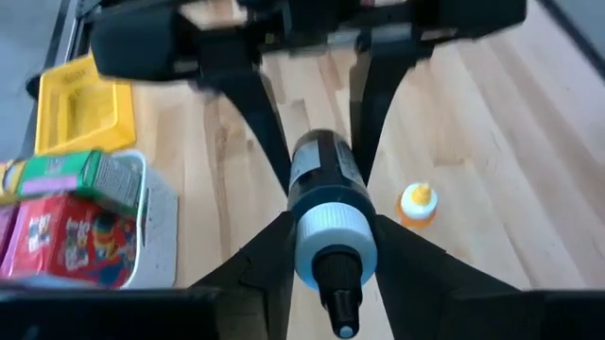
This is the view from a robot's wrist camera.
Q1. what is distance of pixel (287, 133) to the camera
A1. About 16.1 in.

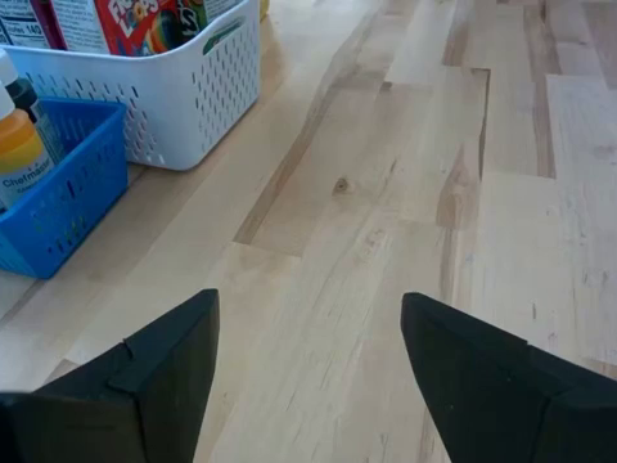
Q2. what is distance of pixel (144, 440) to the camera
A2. About 2.3 in.

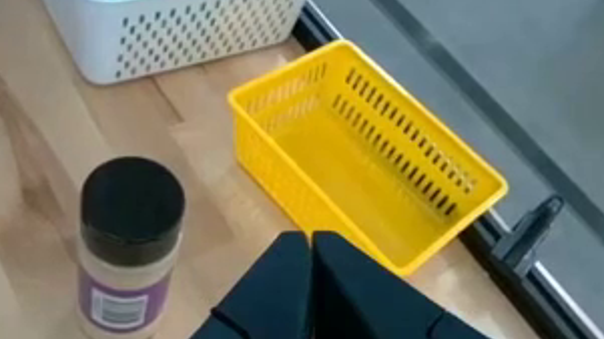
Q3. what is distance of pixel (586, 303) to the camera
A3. About 59.9 in.

